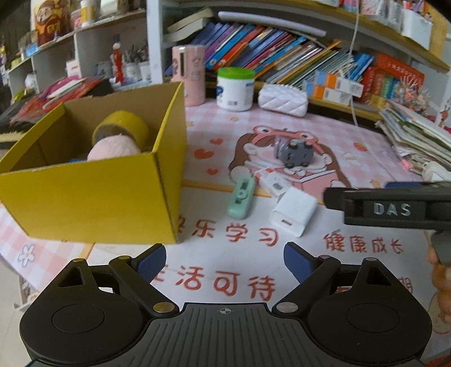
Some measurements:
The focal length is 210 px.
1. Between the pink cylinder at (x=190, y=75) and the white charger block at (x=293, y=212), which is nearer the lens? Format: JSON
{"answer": "white charger block"}
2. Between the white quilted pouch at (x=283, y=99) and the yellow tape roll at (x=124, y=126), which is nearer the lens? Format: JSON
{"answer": "yellow tape roll"}
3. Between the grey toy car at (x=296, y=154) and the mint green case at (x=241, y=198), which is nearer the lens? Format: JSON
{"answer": "mint green case"}
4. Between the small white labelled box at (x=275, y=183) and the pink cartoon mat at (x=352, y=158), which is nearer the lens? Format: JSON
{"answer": "small white labelled box"}
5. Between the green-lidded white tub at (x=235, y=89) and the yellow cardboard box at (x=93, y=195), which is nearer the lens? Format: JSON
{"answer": "yellow cardboard box"}
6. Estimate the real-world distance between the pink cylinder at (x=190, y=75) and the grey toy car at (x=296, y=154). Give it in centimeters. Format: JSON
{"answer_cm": 34.0}
